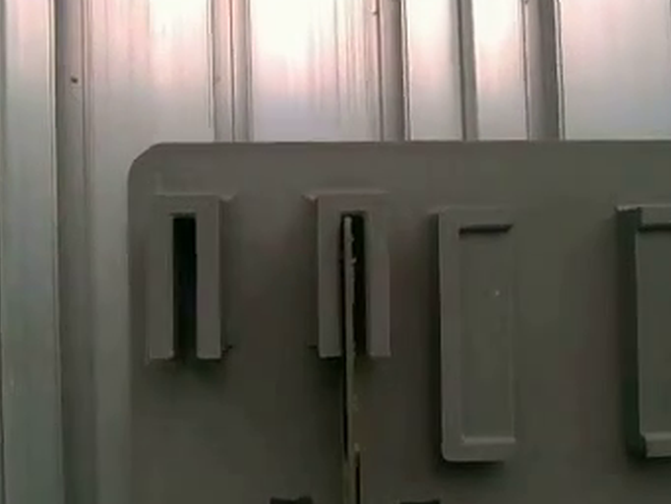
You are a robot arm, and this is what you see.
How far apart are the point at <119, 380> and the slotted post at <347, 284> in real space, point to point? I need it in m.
Roughly 0.065 m.
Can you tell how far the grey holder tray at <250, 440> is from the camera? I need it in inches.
Roughly 7.4 in.
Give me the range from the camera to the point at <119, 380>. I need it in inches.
Roughly 7.6 in.
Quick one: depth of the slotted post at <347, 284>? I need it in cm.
Roughly 17.0 cm.
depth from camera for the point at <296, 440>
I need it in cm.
Roughly 18.8 cm.
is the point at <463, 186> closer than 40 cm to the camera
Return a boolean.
True
